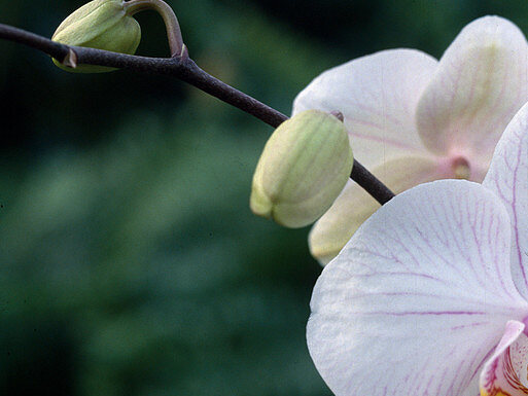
depth of pixel (x=440, y=201)
Answer: Approx. 31.4 cm
depth of the green flower bud at pixel (x=302, y=169)
Answer: Approx. 30.5 cm
i need the depth for pixel (x=474, y=299)
Answer: Approx. 32.2 cm
